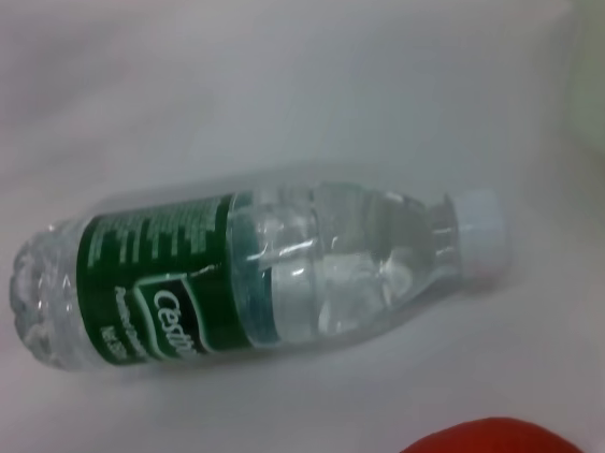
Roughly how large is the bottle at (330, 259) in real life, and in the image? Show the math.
Actual size ~ 17.5 cm
Edges: (11, 298), (504, 239)
Size in the image = sqrt((504 - 11)**2 + (298 - 239)**2) = 497 px
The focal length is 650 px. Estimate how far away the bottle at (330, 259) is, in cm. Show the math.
Distance = focal length * actual size / size in the image = 650 * 17.5 / 497 = 22.9 cm
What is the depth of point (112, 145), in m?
0.318
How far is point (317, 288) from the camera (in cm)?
22.4
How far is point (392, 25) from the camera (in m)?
0.322
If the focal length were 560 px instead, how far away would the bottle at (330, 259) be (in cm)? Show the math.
Distance = focal length * actual size / size in the image = 560 * 17.5 / 497 = 19.7 cm
